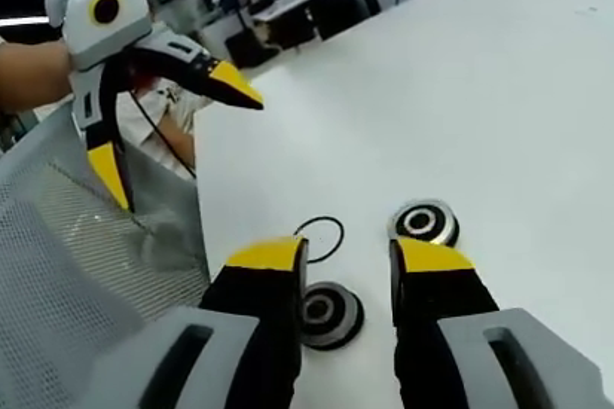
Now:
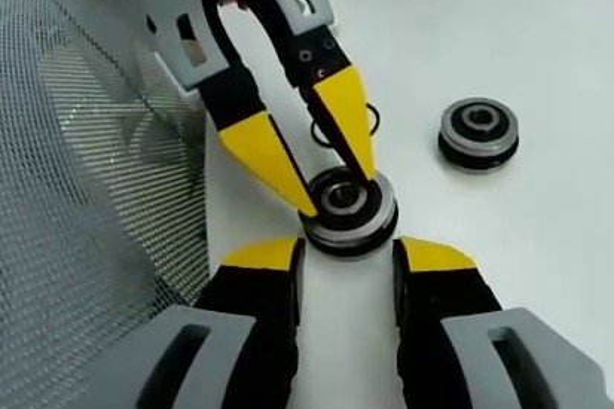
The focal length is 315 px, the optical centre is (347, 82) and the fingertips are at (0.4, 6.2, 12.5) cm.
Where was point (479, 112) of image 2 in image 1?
[419, 216]
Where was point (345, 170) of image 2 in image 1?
[315, 288]
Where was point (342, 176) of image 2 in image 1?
[314, 292]
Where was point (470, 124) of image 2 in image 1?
[412, 231]
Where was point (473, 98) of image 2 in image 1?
[416, 202]
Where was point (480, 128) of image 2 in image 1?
[421, 232]
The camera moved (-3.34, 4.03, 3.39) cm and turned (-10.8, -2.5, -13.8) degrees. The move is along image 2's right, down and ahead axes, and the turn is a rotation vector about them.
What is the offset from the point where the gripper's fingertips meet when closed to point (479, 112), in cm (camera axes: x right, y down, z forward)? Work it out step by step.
In image 1: (419, 216)
Lens distortion: large, but it mostly cancels out here
Corrected for the turn = (419, 216) rotated by (10.8, 2.5, 13.8) degrees = (403, 166)
Disparity in x = 403 - 479 = -76 px
Pixels from centre = 403 - 347 = 56 px
Depth = (focal length * move right - pixels from centre * move ahead) / disparity = (315 * (-3.34) - 56 * 3.39) / (-76) = (-1052.1 - 189.84) / (-76) = -1241.94 / (-76) = 16.3 cm
Right of the camera ≈ 7.3 cm
Down from the camera ≈ 1.6 cm
From the fingertips = (right, down, depth) - fingertips = (7.3, 1.6, 16.3) - (0.4, 6.2, 12.5) = (6.9, -4.6, 3.8) cm
Would closing now pinch that exact spot? no
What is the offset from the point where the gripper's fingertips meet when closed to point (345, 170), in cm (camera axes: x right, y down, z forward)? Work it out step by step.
In image 1: (315, 288)
Lens distortion: too large to triangulate
Depth ≈ 13.8 cm
Right of the camera = (x - centre x) * depth / focal length = (345 - 347) * 13.8 / 315 = -0.1 cm
Down from the camera = (y - centre y) * depth / focal length = (170 - 82) * 13.8 / 315 = 3.9 cm
From the fingertips = (right, down, depth) - fingertips = (-0.1, 3.9, 13.8) - (0.4, 6.2, 12.5) = (-0.5, -2.3, 1.3) cm
Would closing now pinch that exact spot? no
